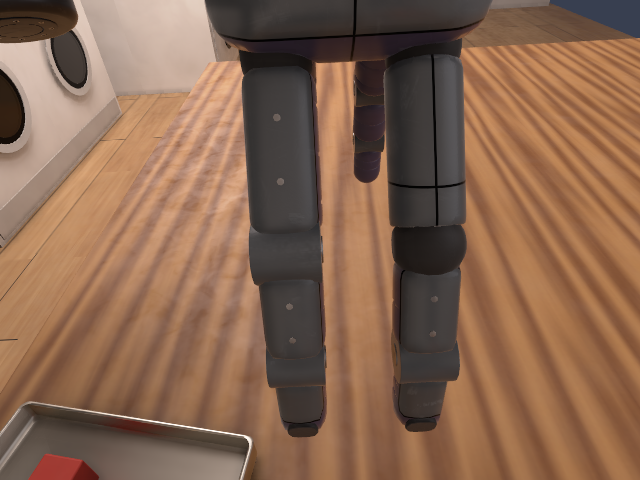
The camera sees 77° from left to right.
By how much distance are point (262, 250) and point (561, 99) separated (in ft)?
3.280

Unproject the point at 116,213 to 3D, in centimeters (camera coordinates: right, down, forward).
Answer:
(-31.9, -4.1, 63.1)

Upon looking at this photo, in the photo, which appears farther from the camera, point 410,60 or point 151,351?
point 151,351

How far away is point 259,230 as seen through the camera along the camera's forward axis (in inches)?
4.64

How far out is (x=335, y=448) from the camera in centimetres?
34.3

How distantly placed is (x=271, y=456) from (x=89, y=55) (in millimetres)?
3102

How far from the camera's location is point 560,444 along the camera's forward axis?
337 mm

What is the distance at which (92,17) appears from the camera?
3.006 m

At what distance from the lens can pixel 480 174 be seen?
0.668 meters

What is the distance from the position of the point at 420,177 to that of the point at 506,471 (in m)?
0.316

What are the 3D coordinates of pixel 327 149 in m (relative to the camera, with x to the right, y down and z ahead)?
(0.014, -0.171, 0.762)

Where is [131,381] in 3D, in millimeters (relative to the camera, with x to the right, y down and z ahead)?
(-188, 141, 402)

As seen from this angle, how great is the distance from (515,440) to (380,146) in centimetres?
27.4

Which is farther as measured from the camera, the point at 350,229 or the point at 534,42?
the point at 534,42

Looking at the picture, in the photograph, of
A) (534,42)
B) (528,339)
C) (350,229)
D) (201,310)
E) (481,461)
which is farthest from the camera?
(534,42)

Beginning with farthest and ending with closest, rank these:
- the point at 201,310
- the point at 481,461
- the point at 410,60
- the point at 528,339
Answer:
the point at 201,310, the point at 528,339, the point at 481,461, the point at 410,60

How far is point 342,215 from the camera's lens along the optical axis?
59.9cm

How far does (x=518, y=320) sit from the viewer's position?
0.437 m

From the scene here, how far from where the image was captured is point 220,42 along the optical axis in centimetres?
336.2

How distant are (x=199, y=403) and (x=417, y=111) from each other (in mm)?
357

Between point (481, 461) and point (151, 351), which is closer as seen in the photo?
point (481, 461)

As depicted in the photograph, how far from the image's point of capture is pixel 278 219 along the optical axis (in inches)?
4.57

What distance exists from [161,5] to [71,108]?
1.116 meters
